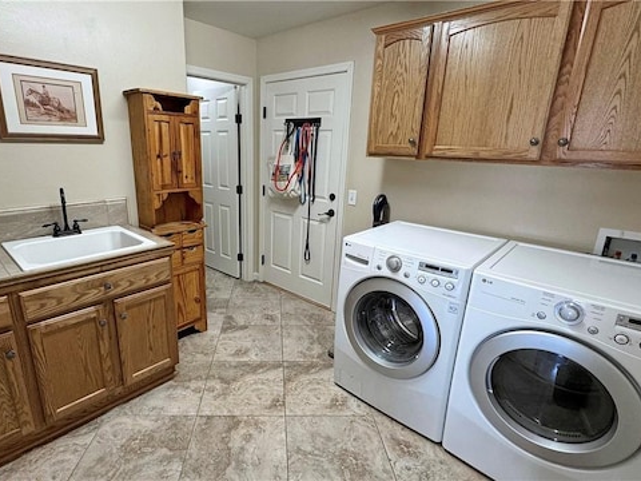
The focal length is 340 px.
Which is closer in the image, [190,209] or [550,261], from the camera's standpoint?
[550,261]

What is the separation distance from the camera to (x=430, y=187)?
2.33m

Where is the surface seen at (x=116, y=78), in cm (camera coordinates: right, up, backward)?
(-128, 102, -196)

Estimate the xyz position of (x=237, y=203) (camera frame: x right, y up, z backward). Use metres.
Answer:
(-0.86, 0.37, -3.33)

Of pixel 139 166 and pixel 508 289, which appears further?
pixel 139 166

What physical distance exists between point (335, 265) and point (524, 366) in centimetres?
165

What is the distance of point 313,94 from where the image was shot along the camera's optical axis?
9.09 ft

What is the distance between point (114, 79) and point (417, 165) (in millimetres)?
2026

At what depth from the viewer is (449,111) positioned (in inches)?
74.0

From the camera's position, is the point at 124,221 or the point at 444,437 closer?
the point at 444,437

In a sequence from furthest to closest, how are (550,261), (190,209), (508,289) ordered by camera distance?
(190,209), (550,261), (508,289)

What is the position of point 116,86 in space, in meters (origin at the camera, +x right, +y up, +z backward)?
(-1.29, 0.97, -1.97)

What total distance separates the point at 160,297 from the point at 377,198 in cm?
157

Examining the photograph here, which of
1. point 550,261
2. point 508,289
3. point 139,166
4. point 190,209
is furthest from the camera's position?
point 190,209

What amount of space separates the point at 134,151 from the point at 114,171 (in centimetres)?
19

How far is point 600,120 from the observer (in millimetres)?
1547

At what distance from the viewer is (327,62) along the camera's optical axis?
8.69ft

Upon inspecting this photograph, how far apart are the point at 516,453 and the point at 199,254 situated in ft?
6.82

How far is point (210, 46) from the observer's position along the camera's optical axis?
2.69 metres

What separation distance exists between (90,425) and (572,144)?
2684mm

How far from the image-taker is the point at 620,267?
170cm

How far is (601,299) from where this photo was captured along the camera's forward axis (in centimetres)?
131

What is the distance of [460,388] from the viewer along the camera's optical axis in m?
1.62
